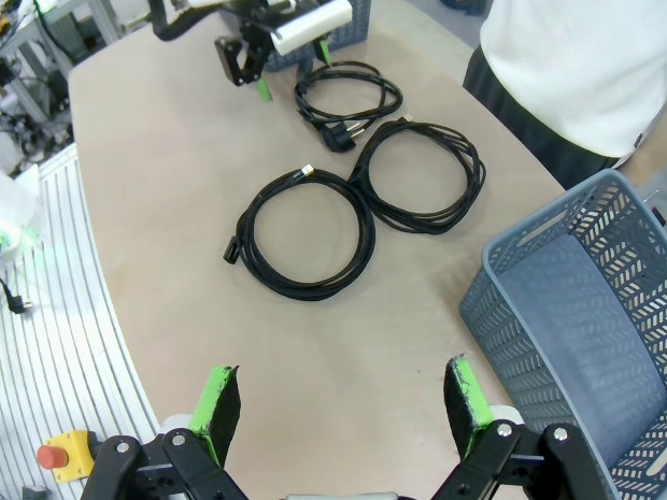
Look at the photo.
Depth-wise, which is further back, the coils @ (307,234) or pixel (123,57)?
pixel (123,57)
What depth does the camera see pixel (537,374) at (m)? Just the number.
0.29
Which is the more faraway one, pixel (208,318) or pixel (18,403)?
pixel (18,403)
